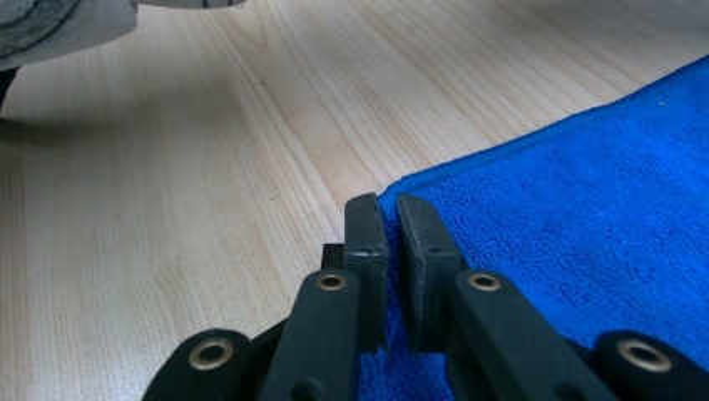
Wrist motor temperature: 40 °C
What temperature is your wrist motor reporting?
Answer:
40 °C
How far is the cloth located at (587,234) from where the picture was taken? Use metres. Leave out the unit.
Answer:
0.100
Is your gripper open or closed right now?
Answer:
Nearly closed
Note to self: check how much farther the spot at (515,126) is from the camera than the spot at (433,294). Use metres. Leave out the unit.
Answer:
0.073
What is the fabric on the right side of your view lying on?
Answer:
The fabric is lying on a light wood-grain surface.
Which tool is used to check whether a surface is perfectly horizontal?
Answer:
A spirit level
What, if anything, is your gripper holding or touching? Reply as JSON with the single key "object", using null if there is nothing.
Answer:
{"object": "blue cloth"}
